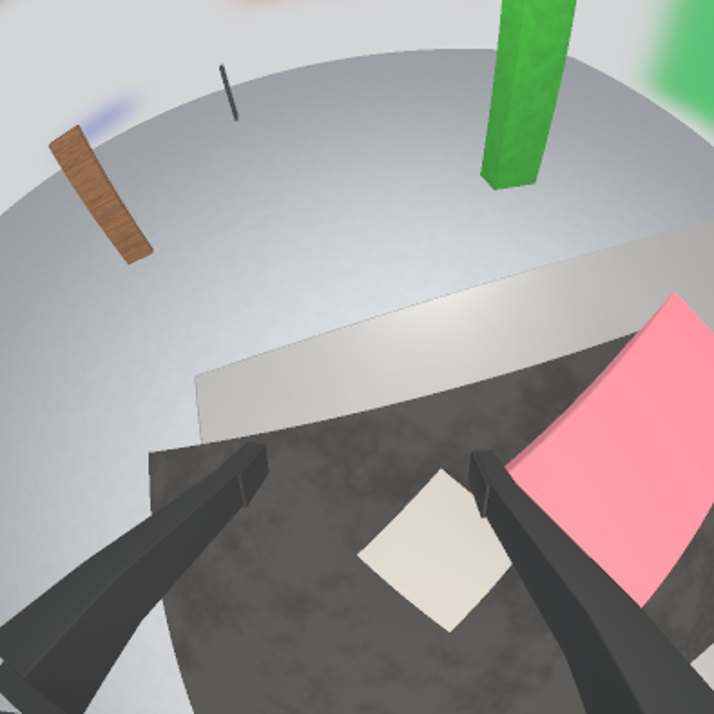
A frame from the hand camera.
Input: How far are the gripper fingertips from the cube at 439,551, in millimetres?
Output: Approx. 52mm
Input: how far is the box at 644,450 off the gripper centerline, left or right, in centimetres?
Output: Right: 12.8cm
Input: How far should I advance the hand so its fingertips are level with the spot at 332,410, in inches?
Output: Approx. 3.6in
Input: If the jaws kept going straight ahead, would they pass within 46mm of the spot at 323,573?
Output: No
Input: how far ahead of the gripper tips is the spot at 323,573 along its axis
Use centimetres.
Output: Approx. 2.7cm
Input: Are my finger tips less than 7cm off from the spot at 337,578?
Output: No
